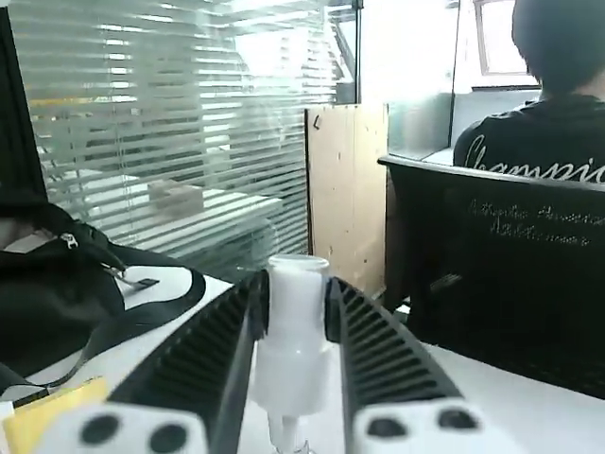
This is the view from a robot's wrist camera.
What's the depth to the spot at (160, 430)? Around 74 millimetres.
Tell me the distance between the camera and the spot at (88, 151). It's about 685 millimetres away.
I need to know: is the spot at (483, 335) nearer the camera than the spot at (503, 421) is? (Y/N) N
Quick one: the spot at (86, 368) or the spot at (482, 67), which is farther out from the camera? The spot at (482, 67) is farther.
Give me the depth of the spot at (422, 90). Its depth is about 1548 millimetres.
